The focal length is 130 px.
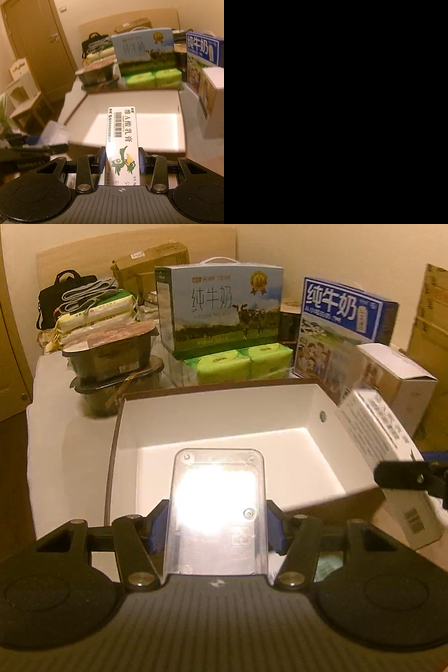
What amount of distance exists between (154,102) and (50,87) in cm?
191.6

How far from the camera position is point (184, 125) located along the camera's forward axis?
0.261m

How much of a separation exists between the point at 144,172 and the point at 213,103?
11.21 inches

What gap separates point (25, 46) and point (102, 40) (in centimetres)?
131.8

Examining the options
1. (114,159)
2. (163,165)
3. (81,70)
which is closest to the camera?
(163,165)

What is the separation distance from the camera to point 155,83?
1.777 feet

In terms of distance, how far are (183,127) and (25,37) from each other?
7.119 ft

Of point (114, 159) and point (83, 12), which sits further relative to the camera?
point (83, 12)

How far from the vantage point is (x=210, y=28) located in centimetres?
74.9

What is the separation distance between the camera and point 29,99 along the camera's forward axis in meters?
1.369

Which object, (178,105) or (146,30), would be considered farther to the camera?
(146,30)

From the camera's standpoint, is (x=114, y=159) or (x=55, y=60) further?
(x=55, y=60)

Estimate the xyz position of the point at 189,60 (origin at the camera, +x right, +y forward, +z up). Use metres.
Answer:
(0.349, 0.481, 0.245)

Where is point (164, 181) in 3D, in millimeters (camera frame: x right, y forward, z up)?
(28, 58, -37)

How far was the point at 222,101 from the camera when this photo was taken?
23.4cm

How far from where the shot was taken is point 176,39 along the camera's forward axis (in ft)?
3.459

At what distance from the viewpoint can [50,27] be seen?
135.2 centimetres

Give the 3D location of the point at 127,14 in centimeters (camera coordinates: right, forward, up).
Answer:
(17.2, 126.8, 122.1)

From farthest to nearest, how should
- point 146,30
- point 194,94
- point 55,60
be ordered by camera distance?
point 55,60, point 194,94, point 146,30

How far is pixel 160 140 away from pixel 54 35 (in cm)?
183.9

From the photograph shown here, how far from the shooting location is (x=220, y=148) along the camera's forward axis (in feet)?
0.902

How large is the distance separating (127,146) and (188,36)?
0.556 m

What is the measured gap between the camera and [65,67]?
68.58 inches
